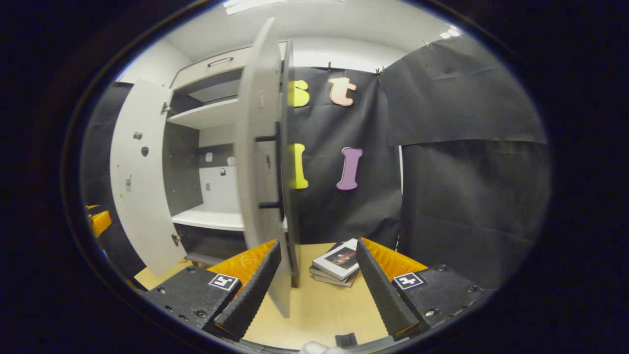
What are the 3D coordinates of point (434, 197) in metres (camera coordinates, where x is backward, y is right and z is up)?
(-0.606, 0.587, -0.094)

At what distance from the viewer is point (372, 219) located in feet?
3.182

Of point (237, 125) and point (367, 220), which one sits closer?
point (237, 125)

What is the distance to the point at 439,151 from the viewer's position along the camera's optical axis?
0.563 metres

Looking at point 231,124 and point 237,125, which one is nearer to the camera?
point 237,125

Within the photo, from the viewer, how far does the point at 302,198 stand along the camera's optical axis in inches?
37.12

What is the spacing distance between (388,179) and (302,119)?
2.280ft

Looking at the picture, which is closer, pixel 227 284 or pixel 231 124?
pixel 227 284

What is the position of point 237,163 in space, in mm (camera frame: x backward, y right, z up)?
(-155, -84, 21)

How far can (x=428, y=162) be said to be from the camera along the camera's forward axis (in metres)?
0.629

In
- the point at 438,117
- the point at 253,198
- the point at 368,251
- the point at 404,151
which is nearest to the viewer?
the point at 368,251

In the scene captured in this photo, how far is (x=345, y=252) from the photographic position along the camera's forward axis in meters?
0.578

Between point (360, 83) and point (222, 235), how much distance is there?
1.361 meters

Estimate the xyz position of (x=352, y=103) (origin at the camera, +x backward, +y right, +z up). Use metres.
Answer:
(-0.884, 0.240, 0.565)

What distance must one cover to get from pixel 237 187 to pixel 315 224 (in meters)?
0.883

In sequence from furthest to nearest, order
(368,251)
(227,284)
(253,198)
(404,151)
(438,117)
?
(404,151) > (438,117) > (253,198) > (368,251) > (227,284)

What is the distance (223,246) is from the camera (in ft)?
1.879

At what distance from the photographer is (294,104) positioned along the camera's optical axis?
34.13 inches

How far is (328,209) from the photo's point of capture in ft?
3.195

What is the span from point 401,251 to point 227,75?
4.604ft

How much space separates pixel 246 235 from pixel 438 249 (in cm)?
87.1

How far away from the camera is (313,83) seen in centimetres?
85.6

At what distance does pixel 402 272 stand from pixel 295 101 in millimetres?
1026
